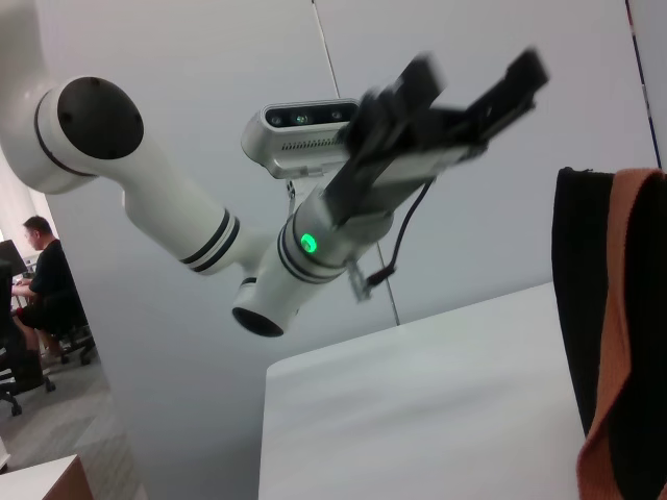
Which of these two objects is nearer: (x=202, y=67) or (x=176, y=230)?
(x=176, y=230)

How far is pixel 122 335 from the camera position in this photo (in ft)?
2.772

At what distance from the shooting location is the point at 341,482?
0.490 metres

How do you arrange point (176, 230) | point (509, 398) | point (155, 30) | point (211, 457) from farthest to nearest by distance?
point (211, 457), point (155, 30), point (509, 398), point (176, 230)

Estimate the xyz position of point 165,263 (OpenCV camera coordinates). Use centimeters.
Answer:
(-23.0, 1.5, 83.0)

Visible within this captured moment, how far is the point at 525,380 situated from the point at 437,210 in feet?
1.015

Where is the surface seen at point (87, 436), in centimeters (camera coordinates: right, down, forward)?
(-97.6, 71.4, 245.1)

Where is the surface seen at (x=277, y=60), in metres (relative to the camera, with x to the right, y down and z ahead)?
(-0.078, -0.235, 0.781)

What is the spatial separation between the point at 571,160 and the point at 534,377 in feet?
1.239

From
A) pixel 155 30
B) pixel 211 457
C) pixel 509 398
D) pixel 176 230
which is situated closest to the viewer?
pixel 176 230

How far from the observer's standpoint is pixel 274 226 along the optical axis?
815mm

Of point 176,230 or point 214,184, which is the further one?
point 214,184

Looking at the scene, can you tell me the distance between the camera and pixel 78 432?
8.270ft

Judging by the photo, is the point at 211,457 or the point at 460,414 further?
the point at 211,457

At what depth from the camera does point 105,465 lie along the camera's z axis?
2.116 m

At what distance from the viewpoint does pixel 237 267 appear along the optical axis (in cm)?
83.8

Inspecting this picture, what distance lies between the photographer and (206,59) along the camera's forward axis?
772 mm

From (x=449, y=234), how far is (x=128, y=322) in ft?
1.456

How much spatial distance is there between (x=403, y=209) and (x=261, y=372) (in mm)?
296

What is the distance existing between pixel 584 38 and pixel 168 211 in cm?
61.5

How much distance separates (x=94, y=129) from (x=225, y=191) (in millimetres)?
379

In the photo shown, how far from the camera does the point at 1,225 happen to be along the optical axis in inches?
145.13

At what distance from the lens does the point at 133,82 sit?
768 millimetres
